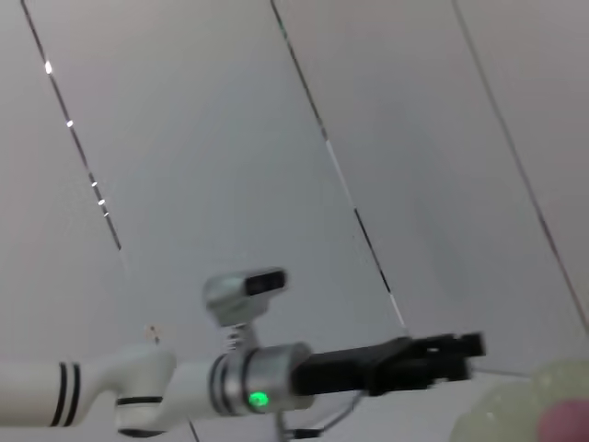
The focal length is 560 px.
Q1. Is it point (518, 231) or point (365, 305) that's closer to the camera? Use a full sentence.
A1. The nearer to the camera, of point (518, 231) and point (365, 305), is point (518, 231).

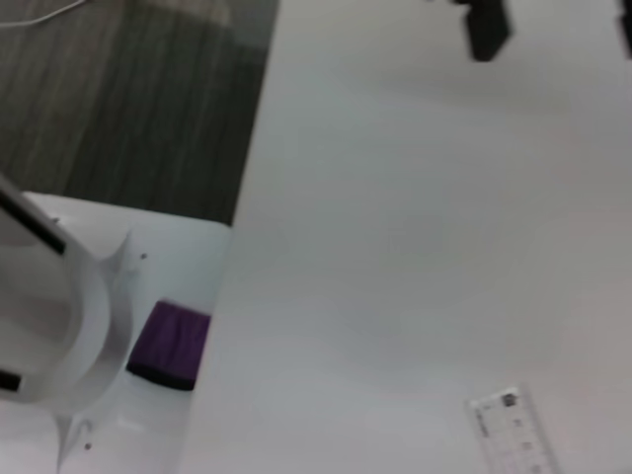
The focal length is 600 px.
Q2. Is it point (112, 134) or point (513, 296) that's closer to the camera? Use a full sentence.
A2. The nearer to the camera, of point (112, 134) and point (513, 296), is point (513, 296).

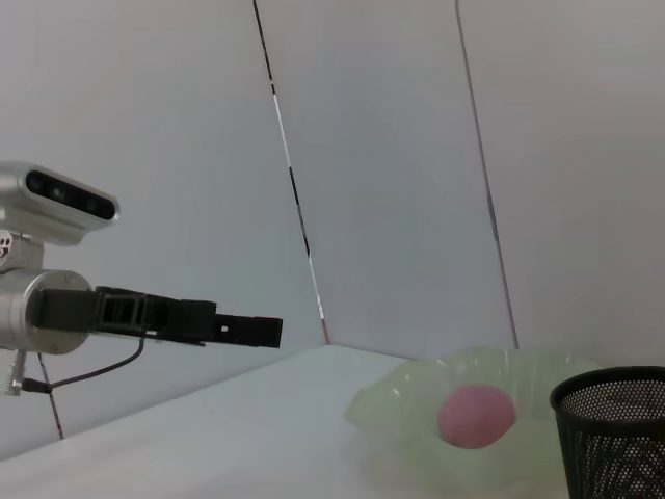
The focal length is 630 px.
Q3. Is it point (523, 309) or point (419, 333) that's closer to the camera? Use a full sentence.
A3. The nearer to the camera, of point (523, 309) and point (419, 333), is point (523, 309).

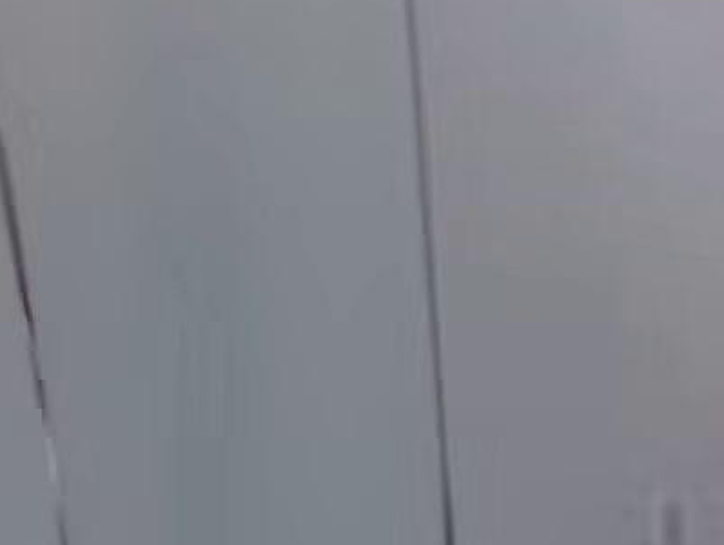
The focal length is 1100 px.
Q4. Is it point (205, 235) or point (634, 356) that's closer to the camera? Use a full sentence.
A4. The nearer to the camera, of point (205, 235) and point (634, 356), is point (634, 356).

